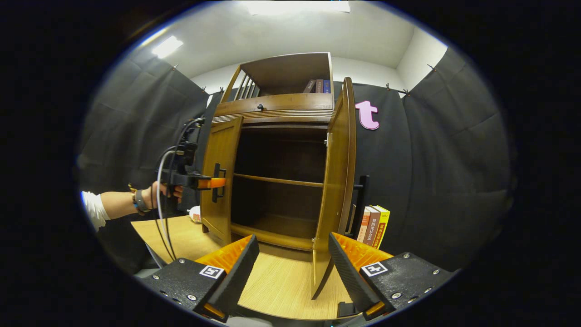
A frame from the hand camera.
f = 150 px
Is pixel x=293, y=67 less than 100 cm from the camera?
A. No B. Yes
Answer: B
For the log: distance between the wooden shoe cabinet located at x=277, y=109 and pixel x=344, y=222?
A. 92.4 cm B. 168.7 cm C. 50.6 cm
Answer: C
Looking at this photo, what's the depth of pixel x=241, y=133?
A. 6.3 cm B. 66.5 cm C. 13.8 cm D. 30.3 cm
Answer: B
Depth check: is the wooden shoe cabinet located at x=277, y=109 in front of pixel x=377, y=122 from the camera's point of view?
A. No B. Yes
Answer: B
